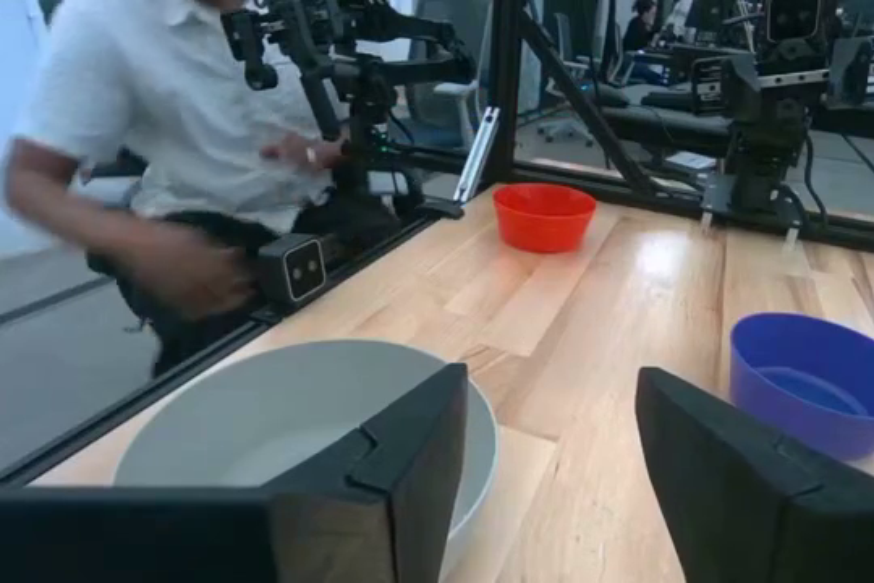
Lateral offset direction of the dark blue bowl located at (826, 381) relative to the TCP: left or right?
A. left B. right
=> B. right
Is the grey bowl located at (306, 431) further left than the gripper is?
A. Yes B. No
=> A. Yes
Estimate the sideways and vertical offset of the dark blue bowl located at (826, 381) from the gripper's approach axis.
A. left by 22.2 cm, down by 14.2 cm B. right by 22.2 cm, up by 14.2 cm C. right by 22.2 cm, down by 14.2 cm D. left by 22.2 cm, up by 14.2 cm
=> C. right by 22.2 cm, down by 14.2 cm
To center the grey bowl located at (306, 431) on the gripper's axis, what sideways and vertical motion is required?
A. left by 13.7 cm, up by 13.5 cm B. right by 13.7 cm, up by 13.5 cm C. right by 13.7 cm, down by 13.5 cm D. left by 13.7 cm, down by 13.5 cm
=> D. left by 13.7 cm, down by 13.5 cm
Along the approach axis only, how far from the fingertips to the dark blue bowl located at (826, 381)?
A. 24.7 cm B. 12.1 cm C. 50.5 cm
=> A. 24.7 cm
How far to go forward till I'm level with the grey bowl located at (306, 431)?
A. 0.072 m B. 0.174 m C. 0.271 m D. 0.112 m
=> B. 0.174 m
